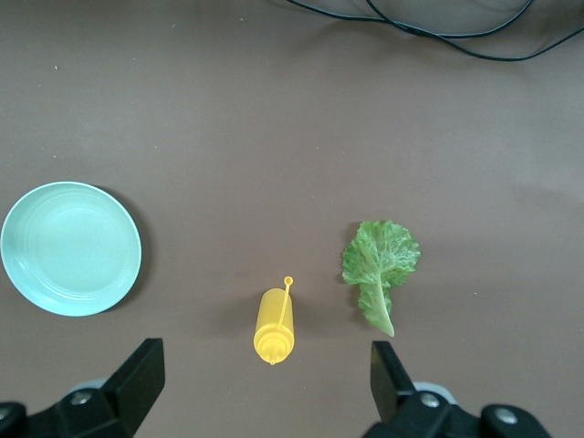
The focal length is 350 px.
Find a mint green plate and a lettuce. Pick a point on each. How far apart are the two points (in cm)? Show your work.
Mint green plate: at (71, 250), depth ≈ 52.6 cm
Lettuce: at (381, 255), depth ≈ 53.4 cm
Gap in the image plane ≈ 46.7 cm
Depth gap = 53.4 − 52.6 = 0.8 cm
Distance = √(gap in the image plane² + depth gap²) = √(46.7² + 0.8²) = 46.7 cm
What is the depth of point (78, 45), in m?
0.498
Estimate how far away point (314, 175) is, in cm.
53.2
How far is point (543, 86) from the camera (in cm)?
52.8
